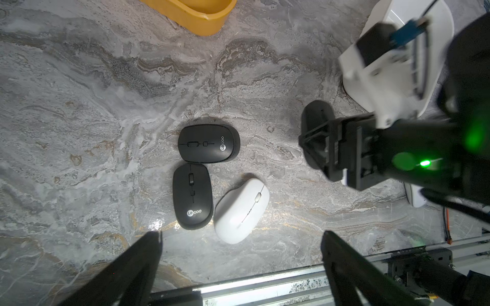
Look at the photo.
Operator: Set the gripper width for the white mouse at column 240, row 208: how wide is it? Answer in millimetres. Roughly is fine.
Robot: 67 mm
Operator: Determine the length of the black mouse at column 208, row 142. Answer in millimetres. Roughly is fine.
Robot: 96 mm
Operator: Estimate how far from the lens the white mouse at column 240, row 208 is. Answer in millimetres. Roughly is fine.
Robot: 270 mm
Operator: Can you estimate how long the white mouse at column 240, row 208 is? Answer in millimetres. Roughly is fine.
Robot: 107 mm
